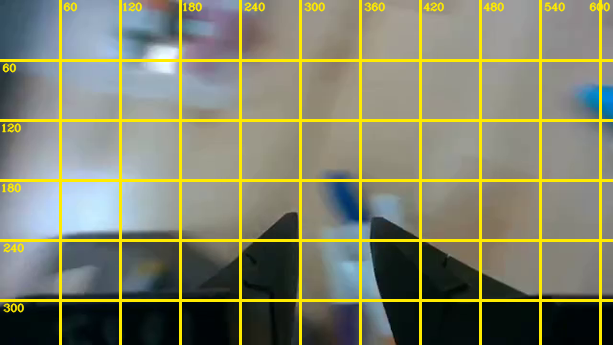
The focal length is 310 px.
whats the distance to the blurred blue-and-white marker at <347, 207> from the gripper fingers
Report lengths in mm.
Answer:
About 110 millimeters.
